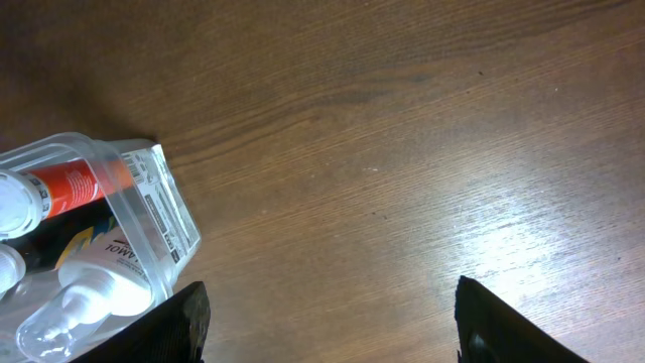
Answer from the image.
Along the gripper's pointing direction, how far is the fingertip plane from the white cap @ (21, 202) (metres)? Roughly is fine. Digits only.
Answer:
0.07
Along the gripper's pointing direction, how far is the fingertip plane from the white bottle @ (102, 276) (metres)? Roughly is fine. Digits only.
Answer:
0.09
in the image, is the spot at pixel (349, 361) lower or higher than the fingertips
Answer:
lower
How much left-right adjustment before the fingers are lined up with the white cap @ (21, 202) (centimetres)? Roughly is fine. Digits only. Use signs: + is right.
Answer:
-14
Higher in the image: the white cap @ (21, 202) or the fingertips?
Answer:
the white cap @ (21, 202)
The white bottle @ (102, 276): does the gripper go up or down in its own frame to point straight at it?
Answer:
down
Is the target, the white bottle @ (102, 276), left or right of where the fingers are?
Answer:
left
